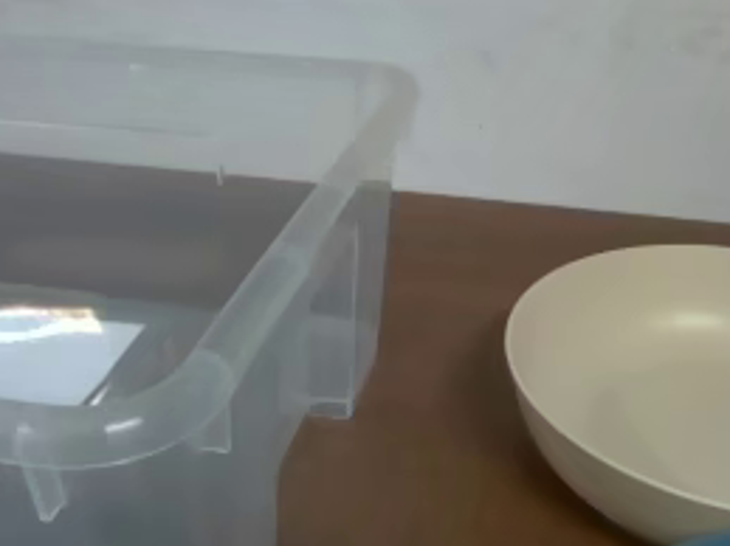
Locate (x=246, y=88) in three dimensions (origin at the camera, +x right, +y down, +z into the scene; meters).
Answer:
(-0.053, -0.085, 0.433)

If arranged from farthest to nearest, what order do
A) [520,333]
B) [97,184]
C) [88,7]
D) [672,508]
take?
[88,7], [97,184], [520,333], [672,508]

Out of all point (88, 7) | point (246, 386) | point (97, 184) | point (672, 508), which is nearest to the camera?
point (246, 386)

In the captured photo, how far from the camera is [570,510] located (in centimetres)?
35.1

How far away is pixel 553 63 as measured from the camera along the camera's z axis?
0.584m

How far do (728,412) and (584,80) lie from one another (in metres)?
0.263

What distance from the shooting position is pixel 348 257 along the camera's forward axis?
36.3 cm

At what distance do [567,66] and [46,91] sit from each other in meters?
0.311

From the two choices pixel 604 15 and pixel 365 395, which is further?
pixel 604 15

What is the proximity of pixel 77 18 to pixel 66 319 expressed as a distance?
0.884ft

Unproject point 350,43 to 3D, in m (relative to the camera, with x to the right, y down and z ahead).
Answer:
(-0.007, -0.152, 0.614)

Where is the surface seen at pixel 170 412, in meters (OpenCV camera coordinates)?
(-0.040, 0.030, 0.201)

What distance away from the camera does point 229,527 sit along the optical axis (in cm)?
25.4

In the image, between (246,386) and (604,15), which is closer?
(246,386)

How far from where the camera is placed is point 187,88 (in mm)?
440

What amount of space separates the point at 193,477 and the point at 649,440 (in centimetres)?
23.3

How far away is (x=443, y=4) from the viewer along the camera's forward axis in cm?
58.6

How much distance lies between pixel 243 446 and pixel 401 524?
114 millimetres

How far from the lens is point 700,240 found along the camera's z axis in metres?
0.576

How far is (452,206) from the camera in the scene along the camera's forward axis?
0.608m

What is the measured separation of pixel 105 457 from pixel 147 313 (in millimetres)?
295

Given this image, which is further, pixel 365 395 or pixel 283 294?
pixel 365 395

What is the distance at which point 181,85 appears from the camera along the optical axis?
1.444 feet
